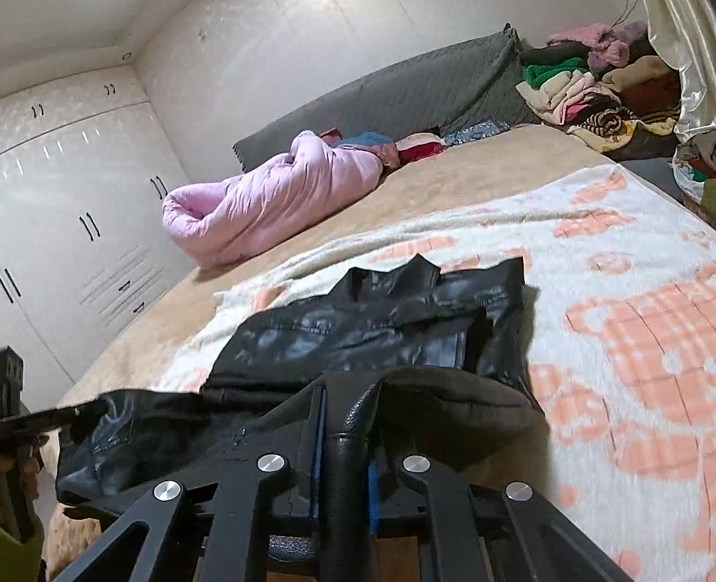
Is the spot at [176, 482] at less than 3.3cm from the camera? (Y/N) N
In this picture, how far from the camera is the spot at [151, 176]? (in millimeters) 2450mm.
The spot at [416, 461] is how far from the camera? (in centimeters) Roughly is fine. It's 8cm away.
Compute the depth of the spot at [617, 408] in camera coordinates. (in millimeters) Looks like 194mm.
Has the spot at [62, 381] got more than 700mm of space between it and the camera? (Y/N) Y
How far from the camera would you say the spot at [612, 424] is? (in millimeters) Looks like 186mm.
